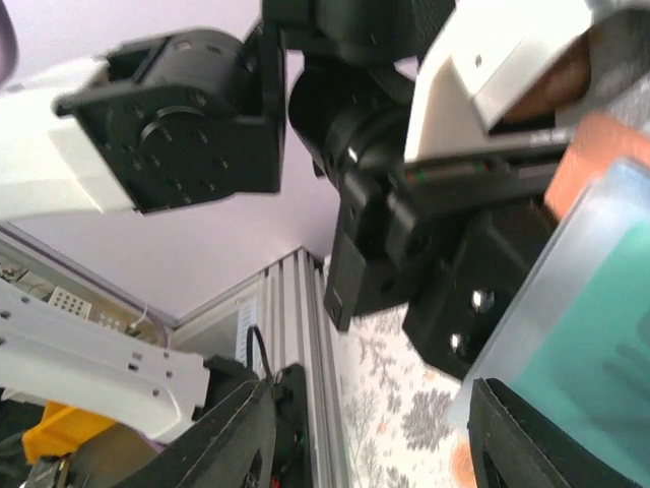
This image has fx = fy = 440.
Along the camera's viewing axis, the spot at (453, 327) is 134 millimetres out.
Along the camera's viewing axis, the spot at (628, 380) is 91 millimetres out.
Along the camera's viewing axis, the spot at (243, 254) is 712 millimetres out.
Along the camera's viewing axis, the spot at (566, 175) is 110 millimetres out.
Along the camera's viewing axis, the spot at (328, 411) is 487 millimetres out.
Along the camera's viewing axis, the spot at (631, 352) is 90 millimetres out.
